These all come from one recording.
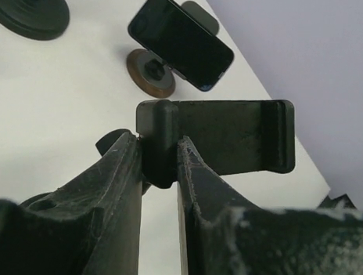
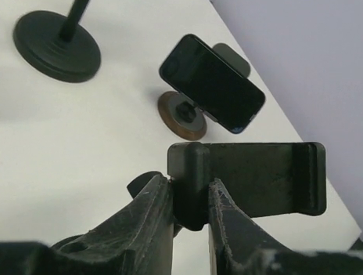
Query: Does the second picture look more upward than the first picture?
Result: yes
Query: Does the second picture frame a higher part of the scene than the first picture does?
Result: yes
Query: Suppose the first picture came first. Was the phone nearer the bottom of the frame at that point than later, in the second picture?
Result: no
